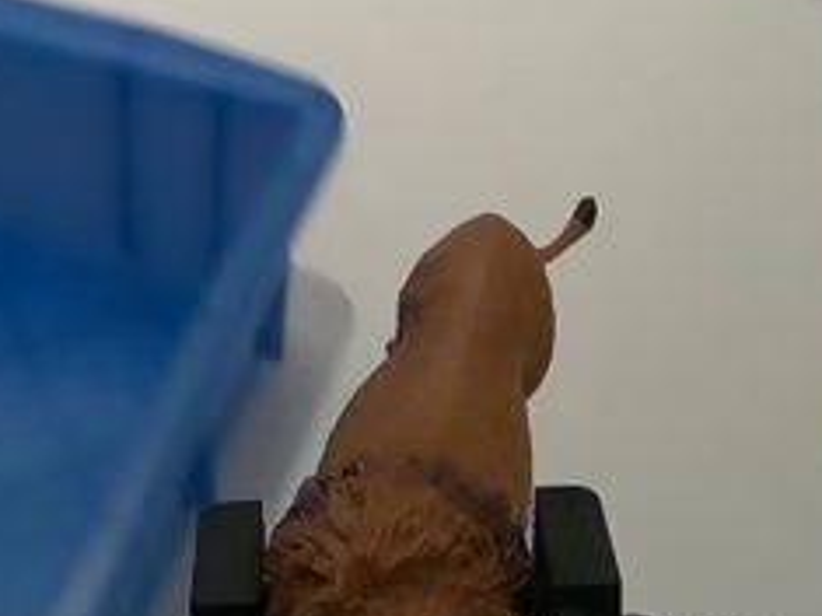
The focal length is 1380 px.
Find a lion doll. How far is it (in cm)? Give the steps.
Position in the image: (431, 400)
Opposite edges: (318, 462), (532, 497)
Size in pixels = sqrt((532 - 318)^2 + (497 - 462)^2) = 217 px
Real size ≈ 2.6 cm
Depth = focal length * real size / size in pixels = 1380 * 2.6 / 217 = 16.5 cm
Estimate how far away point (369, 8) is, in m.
0.45
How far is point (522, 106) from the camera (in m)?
0.42
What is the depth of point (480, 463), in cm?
16.8
